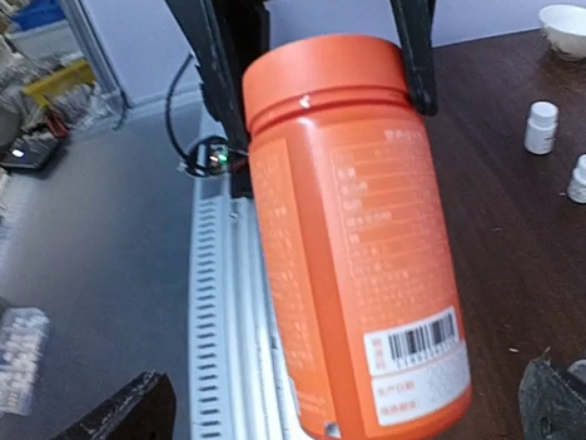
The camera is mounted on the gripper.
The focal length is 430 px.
(1) To keep the white bottle at <541, 125> in the shot while discarding one half, left or right, which half goes?
Solution: left
(2) In a horizontally flipped copy of this photo, is the white bottle at <541, 125> to the left or right of the orange bottle at <352, 226>?
Solution: left
(3) If the items were listed from top to bottom as they appear in the image, would the white bottle at <541, 125> come after the orange bottle at <352, 226>?
Solution: no
